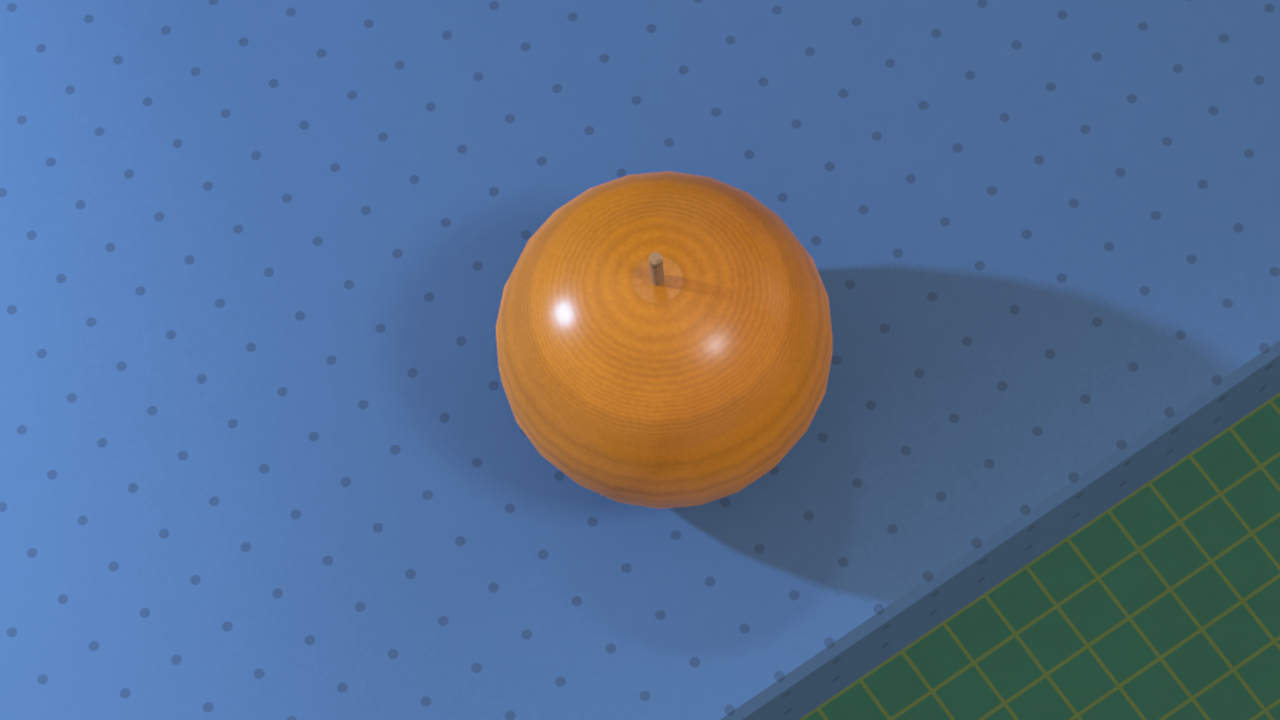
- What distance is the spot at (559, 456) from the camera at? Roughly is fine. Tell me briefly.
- The depth of the spot at (559, 456) is 0.73 metres.
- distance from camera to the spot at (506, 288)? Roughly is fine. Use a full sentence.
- From the lens, the spot at (506, 288) is about 0.74 metres away.
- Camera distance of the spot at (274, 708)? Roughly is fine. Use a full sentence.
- The estimated depth of the spot at (274, 708) from the camera is 0.75 metres.
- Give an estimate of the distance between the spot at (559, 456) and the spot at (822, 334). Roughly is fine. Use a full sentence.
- The direct distance between the spot at (559, 456) and the spot at (822, 334) works out to 0.05 metres.
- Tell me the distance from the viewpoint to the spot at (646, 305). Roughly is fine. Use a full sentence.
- The camera is separated from the spot at (646, 305) by 0.71 metres.
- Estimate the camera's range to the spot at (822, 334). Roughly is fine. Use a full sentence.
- From the viewpoint of this photo, the spot at (822, 334) is 0.73 metres away.
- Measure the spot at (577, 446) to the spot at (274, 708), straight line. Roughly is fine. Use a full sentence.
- In the real scene, the spot at (577, 446) and the spot at (274, 708) are separated by 0.08 metres, point to point.
